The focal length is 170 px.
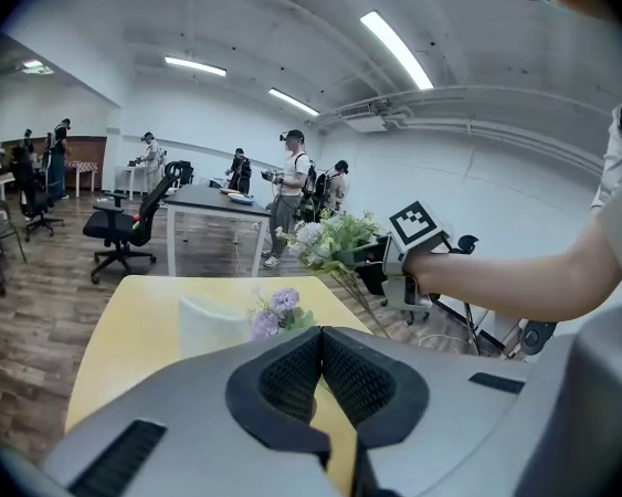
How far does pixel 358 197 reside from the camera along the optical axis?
13.882ft

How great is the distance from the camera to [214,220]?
332.4 centimetres

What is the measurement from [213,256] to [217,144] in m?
3.942

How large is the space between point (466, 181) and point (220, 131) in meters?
6.060

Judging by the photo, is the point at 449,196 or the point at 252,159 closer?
the point at 449,196

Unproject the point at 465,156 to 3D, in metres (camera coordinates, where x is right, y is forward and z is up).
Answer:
(2.897, 2.195, 1.747)

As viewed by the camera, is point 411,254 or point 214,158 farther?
point 214,158

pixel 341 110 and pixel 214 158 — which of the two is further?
pixel 214 158

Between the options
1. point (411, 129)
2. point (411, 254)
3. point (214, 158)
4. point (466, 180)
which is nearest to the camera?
point (411, 254)

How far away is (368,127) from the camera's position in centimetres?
359.0

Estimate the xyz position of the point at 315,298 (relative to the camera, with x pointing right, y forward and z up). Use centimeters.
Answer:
(1.4, 53.2, -16.4)

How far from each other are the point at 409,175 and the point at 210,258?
401.6 centimetres

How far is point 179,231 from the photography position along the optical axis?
238.4 cm

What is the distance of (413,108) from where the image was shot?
260.6cm

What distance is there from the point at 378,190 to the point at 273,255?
298.2 cm

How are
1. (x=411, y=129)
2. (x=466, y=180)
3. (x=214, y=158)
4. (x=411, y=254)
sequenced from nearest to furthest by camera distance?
(x=411, y=254) → (x=466, y=180) → (x=411, y=129) → (x=214, y=158)

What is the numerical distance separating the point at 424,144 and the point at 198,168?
19.154 feet

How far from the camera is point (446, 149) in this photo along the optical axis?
97.36 inches

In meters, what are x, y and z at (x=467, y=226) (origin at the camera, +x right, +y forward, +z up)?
(2.722, 2.237, 0.370)

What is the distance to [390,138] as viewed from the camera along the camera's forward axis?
3489 millimetres

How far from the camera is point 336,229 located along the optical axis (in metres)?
0.314

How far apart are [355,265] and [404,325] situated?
2.130 m

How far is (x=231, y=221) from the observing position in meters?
3.552
